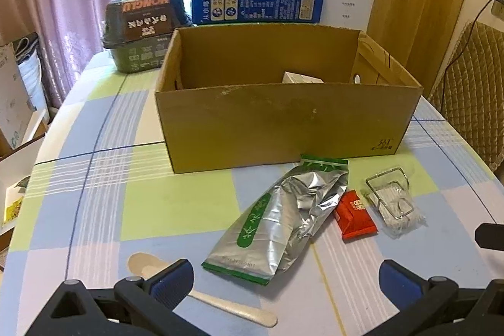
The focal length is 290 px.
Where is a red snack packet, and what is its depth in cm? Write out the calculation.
Location: (355, 222)
Edges: (336, 220), (366, 210)
Span in the image = √((366 − 336)² + (220 − 210)²) = 32 px
Real span ≈ 3.7 cm
Depth = focal length × real span / span in the image = 290 × 3.7 / 32 = 33.5 cm
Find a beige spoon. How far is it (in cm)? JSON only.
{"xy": [144, 265], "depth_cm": 25.4}
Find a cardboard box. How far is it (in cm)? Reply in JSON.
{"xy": [227, 110], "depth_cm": 30.1}
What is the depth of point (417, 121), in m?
0.51
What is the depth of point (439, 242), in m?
0.33
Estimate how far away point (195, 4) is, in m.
0.46
